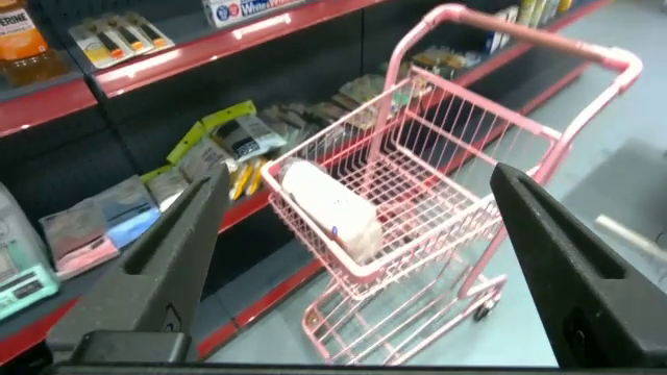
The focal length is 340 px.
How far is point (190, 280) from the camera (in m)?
0.10
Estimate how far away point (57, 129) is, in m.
0.81
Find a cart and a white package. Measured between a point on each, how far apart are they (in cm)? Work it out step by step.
Cart: at (522, 33), depth ~ 66.9 cm
White package: at (328, 208), depth ~ 54.7 cm
Offset across the image ~ 51.1 cm
Depth offset = 66.9 - 54.7 = 12.2 cm
Distance = sqrt(offset across the image**2 + depth offset**2) = sqrt(51.1**2 + 12.2**2) = 52.5 cm
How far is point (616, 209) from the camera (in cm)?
161.6
